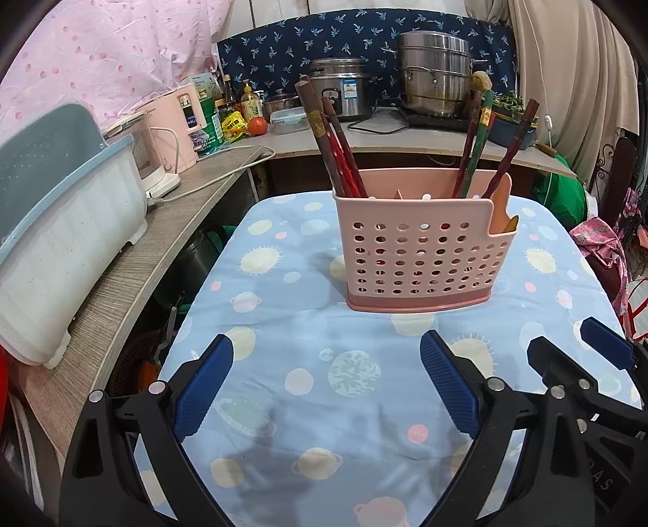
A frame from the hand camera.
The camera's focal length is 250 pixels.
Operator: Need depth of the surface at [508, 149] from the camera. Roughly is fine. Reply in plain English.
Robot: Somewhere near 6 inches.
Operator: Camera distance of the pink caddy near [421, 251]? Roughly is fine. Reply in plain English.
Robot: 9 inches from the camera.
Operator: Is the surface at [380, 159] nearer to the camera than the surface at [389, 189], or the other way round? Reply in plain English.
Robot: The nearer one is the surface at [389, 189].
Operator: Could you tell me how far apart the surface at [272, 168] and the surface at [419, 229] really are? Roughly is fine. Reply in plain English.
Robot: Roughly 28 inches.
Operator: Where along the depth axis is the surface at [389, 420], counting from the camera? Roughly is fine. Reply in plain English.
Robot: Estimated at 8 inches.
